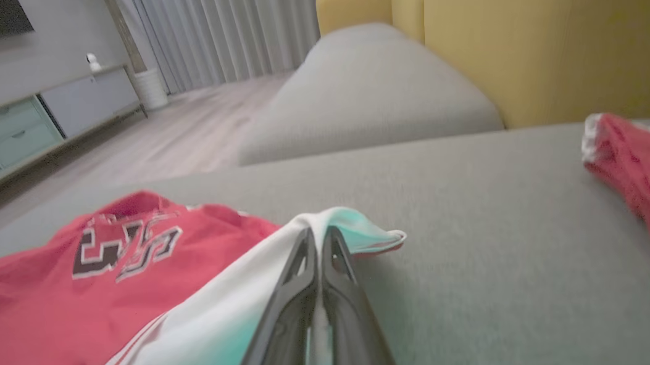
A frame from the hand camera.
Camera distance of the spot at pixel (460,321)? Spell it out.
seven inches

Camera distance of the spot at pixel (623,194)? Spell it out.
nine inches

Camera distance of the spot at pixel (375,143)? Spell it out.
twenty-four inches

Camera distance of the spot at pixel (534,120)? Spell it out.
twenty-two inches

